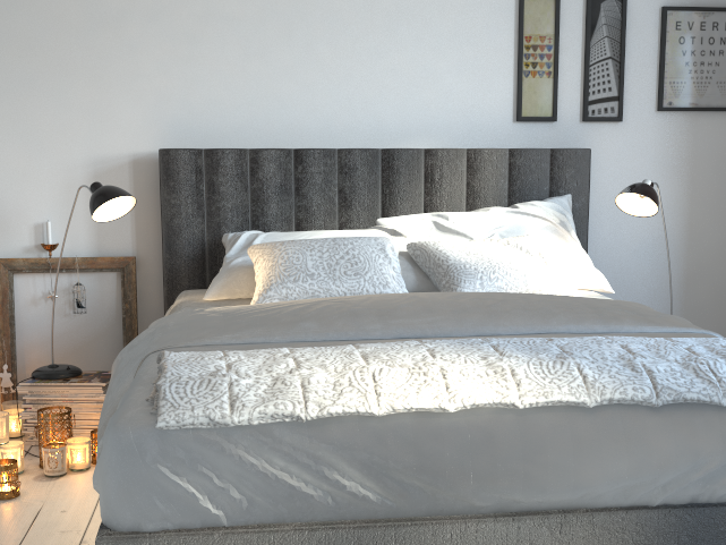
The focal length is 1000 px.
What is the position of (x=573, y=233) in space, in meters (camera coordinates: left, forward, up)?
(-0.80, 3.83, 0.15)

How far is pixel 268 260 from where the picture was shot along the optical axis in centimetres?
328

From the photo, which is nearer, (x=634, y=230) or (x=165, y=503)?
(x=165, y=503)

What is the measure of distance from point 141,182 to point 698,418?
2.57 metres

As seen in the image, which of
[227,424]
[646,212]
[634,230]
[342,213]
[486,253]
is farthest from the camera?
[634,230]

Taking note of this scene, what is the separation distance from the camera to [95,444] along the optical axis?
3335mm

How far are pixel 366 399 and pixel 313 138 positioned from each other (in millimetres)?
2230

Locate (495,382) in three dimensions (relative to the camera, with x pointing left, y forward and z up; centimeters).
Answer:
(-26, 199, -22)

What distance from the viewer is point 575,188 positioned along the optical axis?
13.1 ft

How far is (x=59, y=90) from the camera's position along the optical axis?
388cm

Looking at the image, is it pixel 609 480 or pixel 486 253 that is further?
pixel 486 253

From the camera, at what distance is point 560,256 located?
3.69 m

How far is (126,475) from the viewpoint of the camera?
1873mm

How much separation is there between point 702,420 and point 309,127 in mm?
2364

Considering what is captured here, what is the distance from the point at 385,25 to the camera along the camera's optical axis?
3996 millimetres

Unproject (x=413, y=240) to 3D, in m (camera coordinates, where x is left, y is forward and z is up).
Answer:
(-0.18, 3.60, 0.11)

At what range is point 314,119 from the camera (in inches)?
158

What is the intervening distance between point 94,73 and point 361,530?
255cm

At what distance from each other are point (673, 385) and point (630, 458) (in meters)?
0.18

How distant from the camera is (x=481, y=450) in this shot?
1919 millimetres

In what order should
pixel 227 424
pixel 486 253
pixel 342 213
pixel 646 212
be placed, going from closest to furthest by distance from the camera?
pixel 227 424, pixel 486 253, pixel 646 212, pixel 342 213

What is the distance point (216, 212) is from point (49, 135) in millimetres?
716

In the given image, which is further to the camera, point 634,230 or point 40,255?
point 634,230
